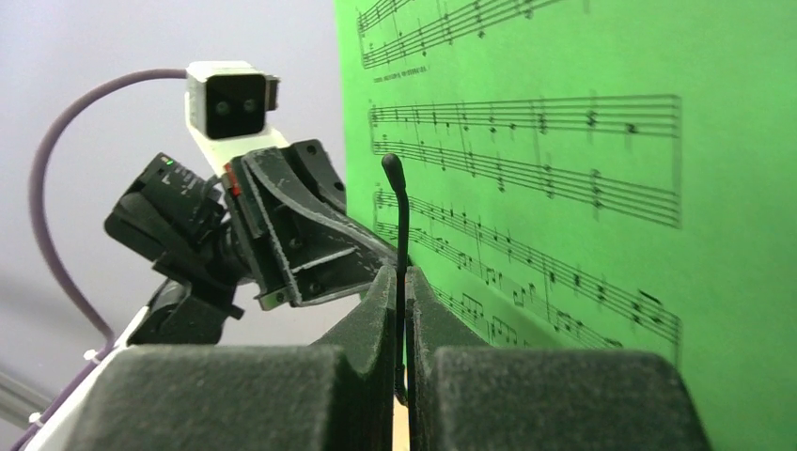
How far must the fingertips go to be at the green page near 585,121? 8.3 centimeters
